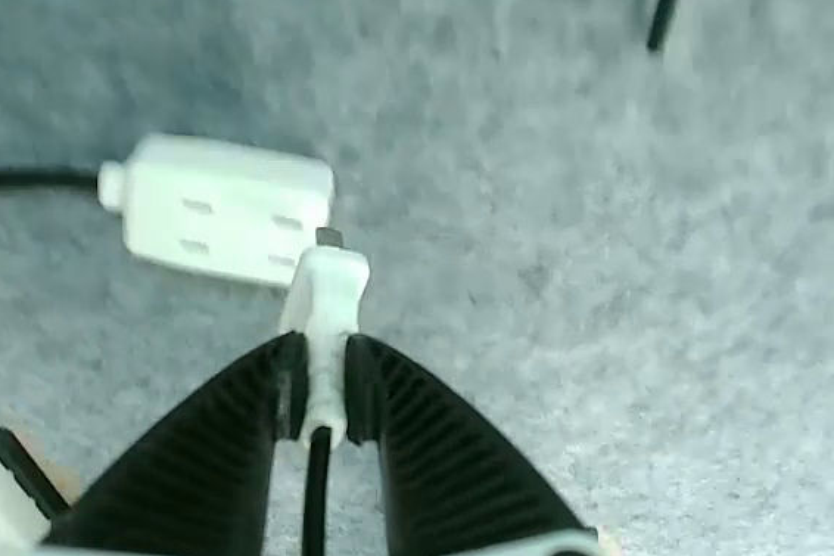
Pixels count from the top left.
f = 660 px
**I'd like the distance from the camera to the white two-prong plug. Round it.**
5 in

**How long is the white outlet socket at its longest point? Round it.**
2 in

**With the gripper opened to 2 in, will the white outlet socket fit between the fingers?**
Yep

